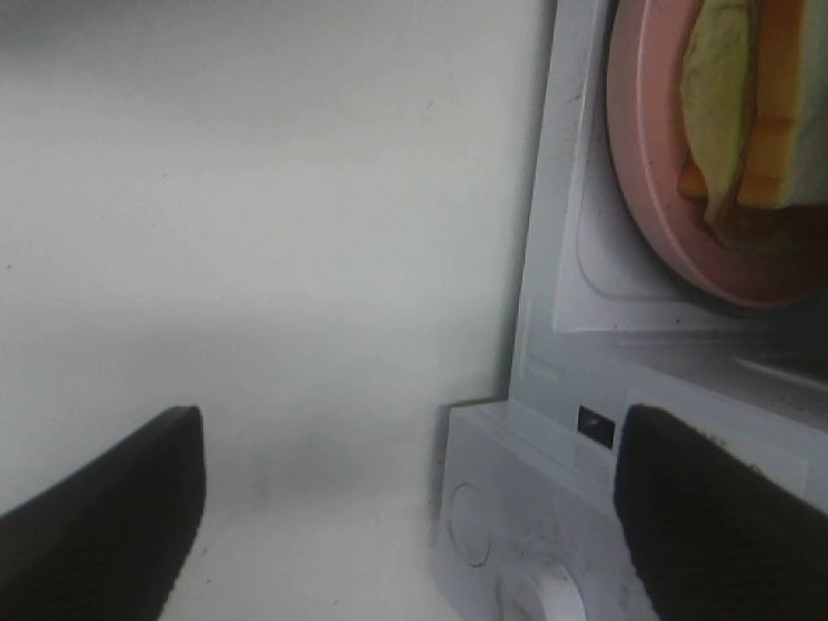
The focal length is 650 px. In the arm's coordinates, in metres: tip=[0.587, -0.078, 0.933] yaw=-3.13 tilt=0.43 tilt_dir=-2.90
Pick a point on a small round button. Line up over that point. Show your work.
Small round button: pixel (470, 531)
Spot straight below the gripper: (229, 253)
Error right in the picture ≈ 0.093 m
Error up in the picture ≈ -0.128 m
Picture right, in the arm's axes = (cos(yaw), sin(yaw)) = (cos(-3.13), sin(-3.13)) = (-1.000, -0.012)
Picture up, in the arm's axes = (-sin(yaw), cos(yaw)) = (0.012, -1.000)
Move = error right × picture right + error up × picture up = 0.093 × (-1.000, -0.012) + (-0.128) × (0.012, -1.000) = (-0.095, 0.127) m
New position = tip + move = (0.587, -0.078) + (-0.095, 0.127) = (0.492, 0.049) m
Distance to move = √((-0.095)² + 0.127²) = 0.159 m
Lined up before moving (within 0.02 m)? 0.159 ≥ 0.02, so no
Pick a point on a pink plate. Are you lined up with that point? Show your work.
Pink plate: pixel (717, 265)
Spot straight below the gripper: (229, 253)
Error right in the picture ≈ 0.217 m
Error up in the picture ≈ -0.009 m
Picture right, in the arm's axes = (cos(yaw), sin(yaw)) = (cos(-3.13), sin(-3.13)) = (-1.000, -0.012)
Picture up, in the arm's axes = (-sin(yaw), cos(yaw)) = (0.012, -1.000)
Move = error right × picture right + error up × picture up = 0.217 × (-1.000, -0.012) + (-0.009) × (0.012, -1.000) = (-0.217, 0.006) m
New position = tip + move = (0.587, -0.078) + (-0.217, 0.006) = (0.370, -0.072) m
Distance to move = √((-0.217)² + 0.006²) = 0.217 m
Lined up (within 0.02 m)? 0.217 ≥ 0.02, so no
